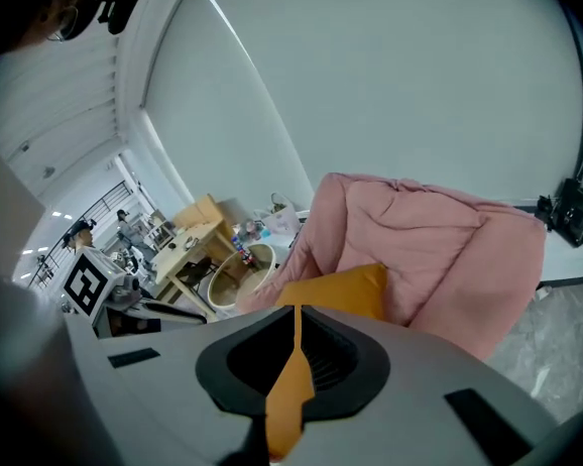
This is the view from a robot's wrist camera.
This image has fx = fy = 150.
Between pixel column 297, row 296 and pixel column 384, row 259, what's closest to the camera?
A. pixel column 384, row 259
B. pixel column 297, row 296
A
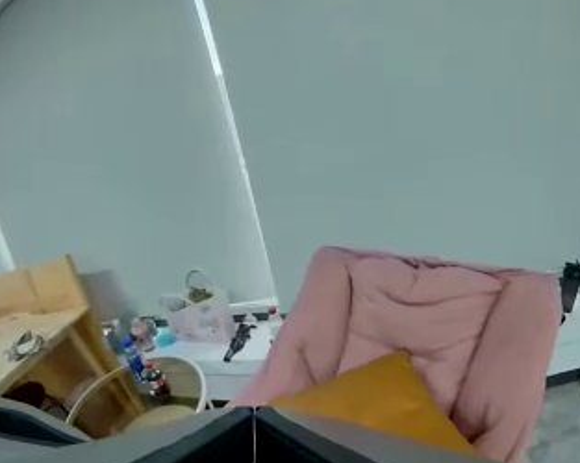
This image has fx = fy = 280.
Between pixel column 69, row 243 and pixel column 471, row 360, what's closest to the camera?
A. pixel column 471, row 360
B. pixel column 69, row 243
A
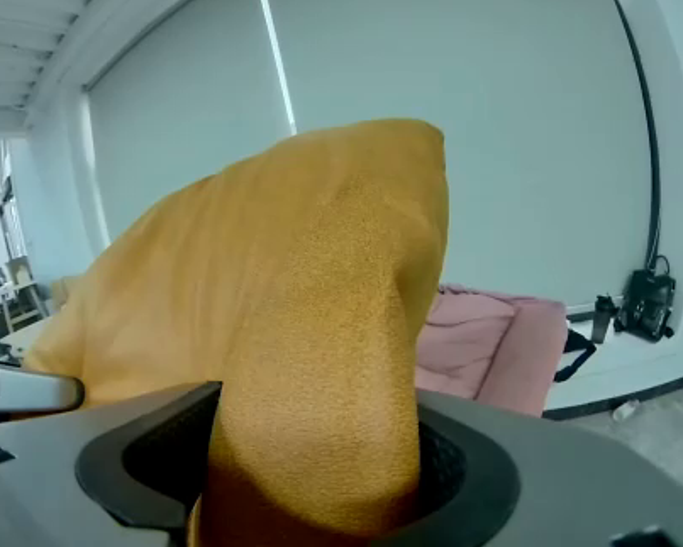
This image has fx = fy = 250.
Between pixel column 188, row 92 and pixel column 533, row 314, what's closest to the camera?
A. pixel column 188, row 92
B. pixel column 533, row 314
B
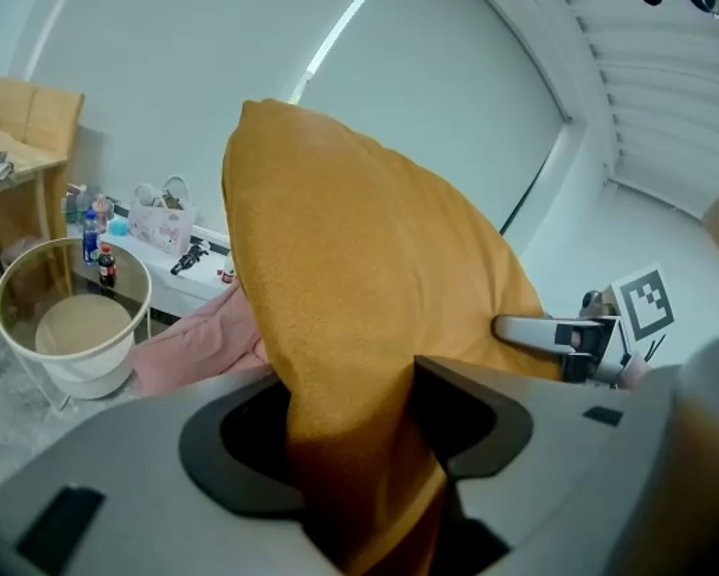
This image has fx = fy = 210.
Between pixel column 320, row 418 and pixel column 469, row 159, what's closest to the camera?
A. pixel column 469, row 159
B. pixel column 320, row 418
B
